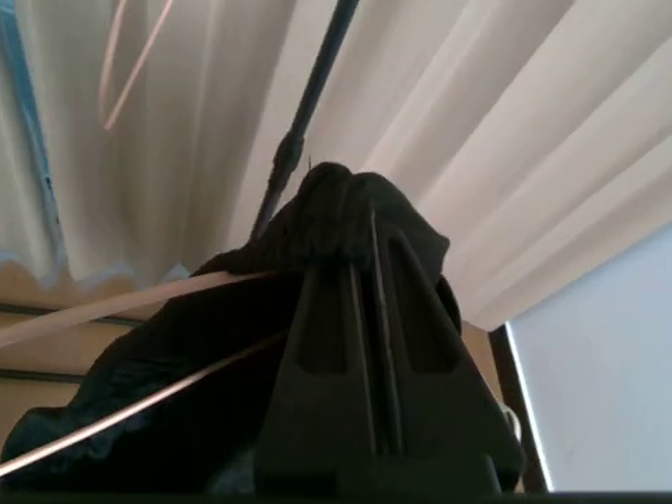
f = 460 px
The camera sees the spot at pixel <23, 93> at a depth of seven hundred fifty-two millimetres.
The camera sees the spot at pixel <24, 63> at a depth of seven hundred thirteen millimetres.
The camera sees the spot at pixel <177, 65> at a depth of seven hundred thirty-one millimetres.
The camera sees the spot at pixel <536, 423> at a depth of one thousand four hundred seven millimetres.
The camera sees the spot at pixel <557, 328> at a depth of one thousand three hundred seventy-eight millimetres.
